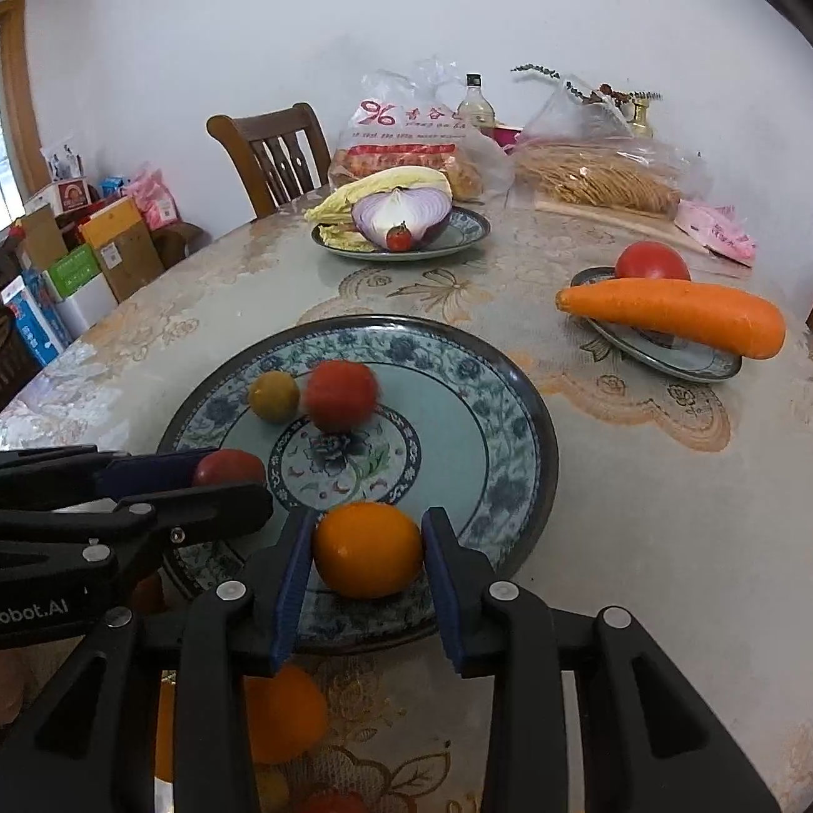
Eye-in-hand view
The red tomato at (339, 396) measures 3.2 centimeters across.
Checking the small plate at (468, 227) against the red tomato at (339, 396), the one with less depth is the red tomato.
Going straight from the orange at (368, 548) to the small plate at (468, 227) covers 34.2 centimeters.
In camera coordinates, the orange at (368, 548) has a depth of 10.8 centimeters.
